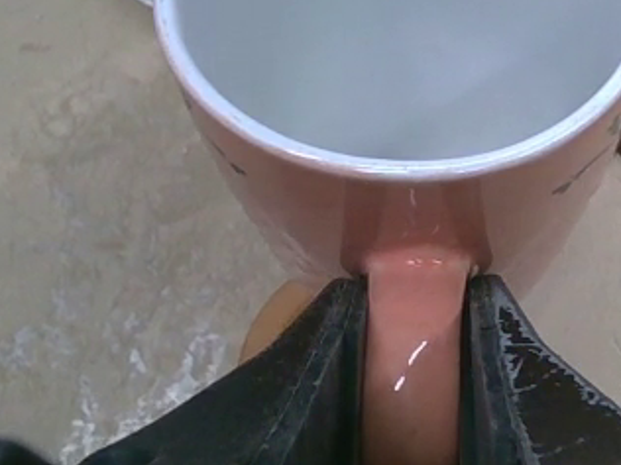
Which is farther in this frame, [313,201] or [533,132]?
[533,132]

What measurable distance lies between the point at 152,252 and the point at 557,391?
24.6cm

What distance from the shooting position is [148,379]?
306 mm

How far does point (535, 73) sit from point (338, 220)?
0.203 ft

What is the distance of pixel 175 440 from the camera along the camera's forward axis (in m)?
0.083

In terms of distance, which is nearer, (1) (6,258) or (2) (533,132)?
(2) (533,132)

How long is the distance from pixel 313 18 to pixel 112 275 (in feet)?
0.571

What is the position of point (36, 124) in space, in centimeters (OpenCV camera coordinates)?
(-10.3, -4.3, 34.6)

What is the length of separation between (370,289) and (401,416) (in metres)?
0.022

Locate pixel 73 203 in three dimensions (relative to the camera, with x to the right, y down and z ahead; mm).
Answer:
(-85, -12, 332)

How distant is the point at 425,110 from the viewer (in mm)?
187

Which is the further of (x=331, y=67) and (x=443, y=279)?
(x=331, y=67)

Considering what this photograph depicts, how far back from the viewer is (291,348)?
0.361ft

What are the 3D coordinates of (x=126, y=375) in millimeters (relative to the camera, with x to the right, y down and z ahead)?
(-60, 48, 307)

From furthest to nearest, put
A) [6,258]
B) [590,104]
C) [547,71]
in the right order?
[6,258], [547,71], [590,104]

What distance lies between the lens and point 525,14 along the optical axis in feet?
0.525

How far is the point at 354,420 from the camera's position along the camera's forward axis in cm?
10.3

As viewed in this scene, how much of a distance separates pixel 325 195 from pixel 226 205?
0.670 feet

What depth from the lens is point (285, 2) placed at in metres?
0.166

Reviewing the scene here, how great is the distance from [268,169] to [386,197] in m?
0.018

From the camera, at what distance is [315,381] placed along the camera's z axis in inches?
3.84

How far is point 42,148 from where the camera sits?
34.2 cm

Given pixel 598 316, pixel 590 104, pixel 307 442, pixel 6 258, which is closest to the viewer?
pixel 307 442
